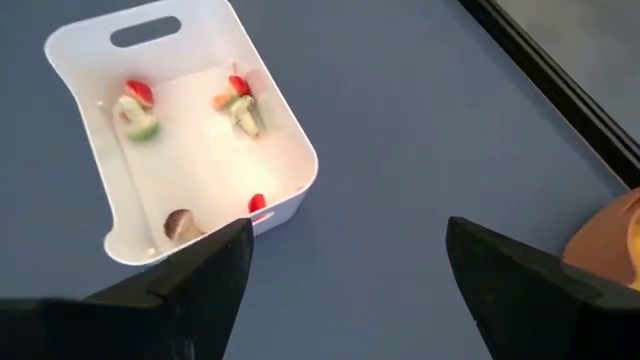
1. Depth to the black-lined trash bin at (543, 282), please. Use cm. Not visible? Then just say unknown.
unknown
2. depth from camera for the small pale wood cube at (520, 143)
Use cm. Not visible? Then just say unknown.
unknown
3. is there a white tray here
Return a boolean.
True
